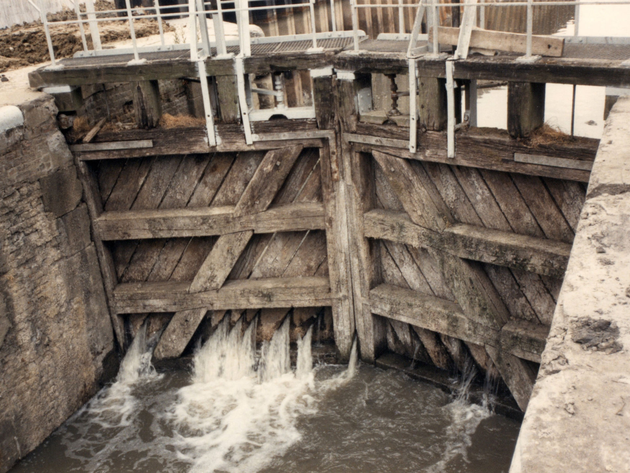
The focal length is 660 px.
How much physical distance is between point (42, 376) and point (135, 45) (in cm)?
343

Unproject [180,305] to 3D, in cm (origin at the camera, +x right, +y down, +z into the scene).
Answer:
(-153, 79, 745)

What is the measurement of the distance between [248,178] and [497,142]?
9.01ft

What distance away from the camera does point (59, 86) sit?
266 inches

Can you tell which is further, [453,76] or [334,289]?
[334,289]

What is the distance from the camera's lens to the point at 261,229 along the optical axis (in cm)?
702

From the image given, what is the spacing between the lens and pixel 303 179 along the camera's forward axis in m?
7.07

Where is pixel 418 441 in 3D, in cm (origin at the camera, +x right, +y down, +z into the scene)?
(96, 190, 610)

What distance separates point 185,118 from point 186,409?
3.11 m

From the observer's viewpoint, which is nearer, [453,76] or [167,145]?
[453,76]

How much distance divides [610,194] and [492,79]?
7.93 feet

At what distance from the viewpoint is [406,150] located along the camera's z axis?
6170mm

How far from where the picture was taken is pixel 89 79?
6.70 m

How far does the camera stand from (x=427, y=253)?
21.9 feet

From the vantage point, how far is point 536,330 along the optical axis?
233 inches

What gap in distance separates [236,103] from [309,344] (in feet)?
9.27

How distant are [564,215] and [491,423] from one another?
2.14 metres

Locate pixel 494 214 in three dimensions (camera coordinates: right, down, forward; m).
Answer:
(1.63, -0.20, 5.98)

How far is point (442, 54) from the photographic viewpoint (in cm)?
567

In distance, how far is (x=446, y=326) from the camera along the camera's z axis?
6516 millimetres
